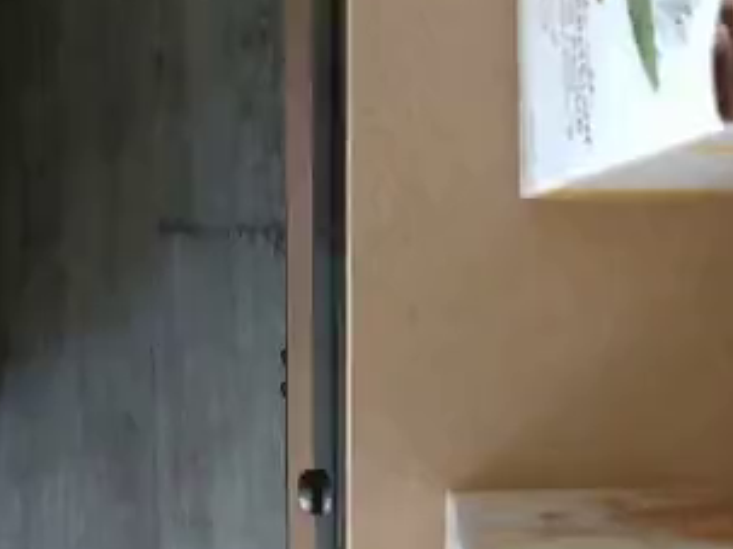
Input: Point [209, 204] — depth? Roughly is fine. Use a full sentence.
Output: The distance from the camera to point [209, 204] is 0.97 m.
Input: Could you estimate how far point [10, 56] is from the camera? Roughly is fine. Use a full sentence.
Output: The camera's distance to point [10, 56] comes out to 0.96 m.
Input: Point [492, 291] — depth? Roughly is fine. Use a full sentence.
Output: The camera's distance to point [492, 291] comes out to 0.25 m.
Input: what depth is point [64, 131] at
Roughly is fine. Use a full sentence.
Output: The range from the camera to point [64, 131] is 0.96 m.
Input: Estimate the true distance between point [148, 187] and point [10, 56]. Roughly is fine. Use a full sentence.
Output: A straight line from point [148, 187] to point [10, 56] would be 0.12 m long.
